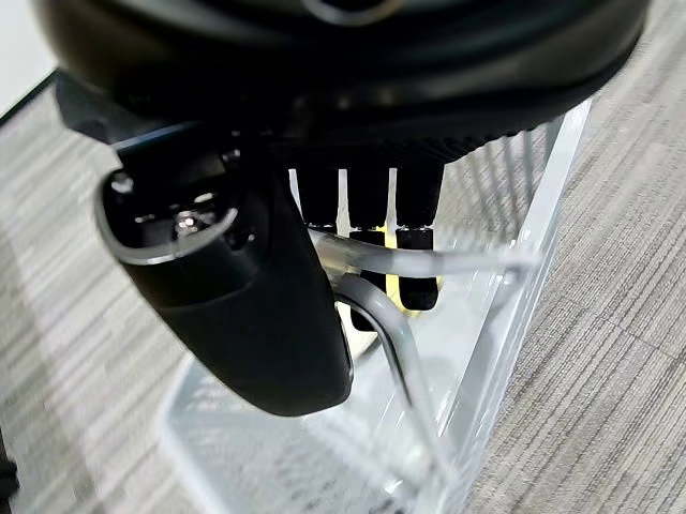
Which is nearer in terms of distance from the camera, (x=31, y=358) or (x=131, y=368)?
(x=131, y=368)

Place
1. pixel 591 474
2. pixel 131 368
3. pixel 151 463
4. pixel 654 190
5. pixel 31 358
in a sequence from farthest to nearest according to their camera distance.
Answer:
pixel 31 358, pixel 131 368, pixel 151 463, pixel 654 190, pixel 591 474

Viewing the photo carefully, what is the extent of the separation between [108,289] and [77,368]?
0.250 m

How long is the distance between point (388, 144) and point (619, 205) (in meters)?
0.761

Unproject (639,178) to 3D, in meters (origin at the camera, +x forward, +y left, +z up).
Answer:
(0.626, -0.580, 0.174)

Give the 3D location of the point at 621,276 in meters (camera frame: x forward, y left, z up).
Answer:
(0.564, -0.488, -0.017)

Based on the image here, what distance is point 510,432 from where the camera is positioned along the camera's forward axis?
1.721ft

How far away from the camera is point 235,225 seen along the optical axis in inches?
2.12

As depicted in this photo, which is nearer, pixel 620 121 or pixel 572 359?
pixel 572 359

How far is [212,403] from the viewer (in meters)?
0.324

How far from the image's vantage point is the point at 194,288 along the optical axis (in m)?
0.056

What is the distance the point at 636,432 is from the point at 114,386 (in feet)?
3.641

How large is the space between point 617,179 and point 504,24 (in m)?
0.806

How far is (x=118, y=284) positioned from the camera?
1.043 m

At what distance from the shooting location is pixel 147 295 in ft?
0.197

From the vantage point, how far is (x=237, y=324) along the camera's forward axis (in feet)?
0.206

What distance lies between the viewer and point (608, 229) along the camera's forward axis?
60.5 cm

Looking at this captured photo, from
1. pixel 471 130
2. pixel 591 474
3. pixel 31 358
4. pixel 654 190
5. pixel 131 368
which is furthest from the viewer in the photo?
pixel 31 358

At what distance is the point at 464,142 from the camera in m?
0.068

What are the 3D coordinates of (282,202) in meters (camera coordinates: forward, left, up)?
(0.061, 0.011, 0.012)

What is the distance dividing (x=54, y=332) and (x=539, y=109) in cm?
139.9

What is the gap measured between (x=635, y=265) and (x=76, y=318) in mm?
1452

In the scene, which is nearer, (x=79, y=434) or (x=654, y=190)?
(x=654, y=190)
